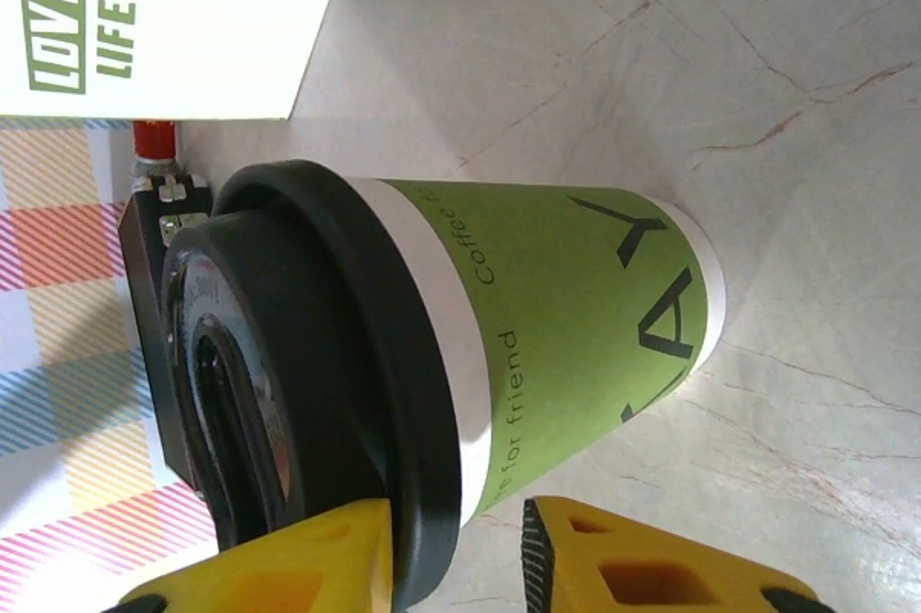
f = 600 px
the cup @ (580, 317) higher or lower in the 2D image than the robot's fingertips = higher
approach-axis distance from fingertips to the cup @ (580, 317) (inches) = 1.3
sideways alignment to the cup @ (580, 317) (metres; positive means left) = -0.023
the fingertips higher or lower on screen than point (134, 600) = higher
